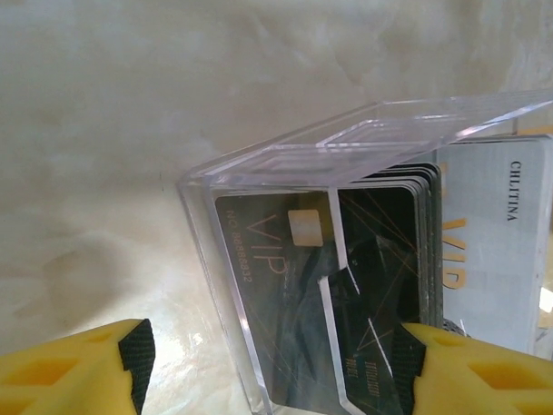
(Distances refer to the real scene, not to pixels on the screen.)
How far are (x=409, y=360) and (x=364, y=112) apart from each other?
101 mm

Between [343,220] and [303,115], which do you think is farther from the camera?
[303,115]

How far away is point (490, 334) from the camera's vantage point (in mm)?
120

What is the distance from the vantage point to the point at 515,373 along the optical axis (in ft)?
0.227

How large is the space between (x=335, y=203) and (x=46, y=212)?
7.2 centimetres

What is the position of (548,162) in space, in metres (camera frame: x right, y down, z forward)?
(0.071, -0.012, 0.094)

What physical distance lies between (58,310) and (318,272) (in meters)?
0.070

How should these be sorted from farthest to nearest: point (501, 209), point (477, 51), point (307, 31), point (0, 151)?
point (477, 51), point (307, 31), point (501, 209), point (0, 151)

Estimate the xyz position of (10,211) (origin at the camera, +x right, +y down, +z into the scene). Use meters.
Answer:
(-0.063, 0.001, 0.082)

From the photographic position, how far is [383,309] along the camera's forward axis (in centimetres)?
9.8

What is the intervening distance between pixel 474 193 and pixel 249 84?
0.076 m

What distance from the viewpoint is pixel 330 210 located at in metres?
0.090

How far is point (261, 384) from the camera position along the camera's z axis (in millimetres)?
141

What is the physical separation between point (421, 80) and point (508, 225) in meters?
0.093

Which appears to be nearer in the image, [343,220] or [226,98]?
[343,220]

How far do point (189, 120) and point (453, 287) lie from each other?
3.95 inches

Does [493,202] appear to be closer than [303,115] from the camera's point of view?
Yes

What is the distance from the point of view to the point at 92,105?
0.089m

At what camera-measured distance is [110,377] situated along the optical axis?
0.070m

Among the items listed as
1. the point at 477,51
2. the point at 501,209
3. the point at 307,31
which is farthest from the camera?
the point at 477,51

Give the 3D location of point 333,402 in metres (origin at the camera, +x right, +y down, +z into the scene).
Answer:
(0.019, 0.065, 0.118)

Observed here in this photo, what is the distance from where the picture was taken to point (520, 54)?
22.8cm

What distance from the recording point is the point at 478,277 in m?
0.114
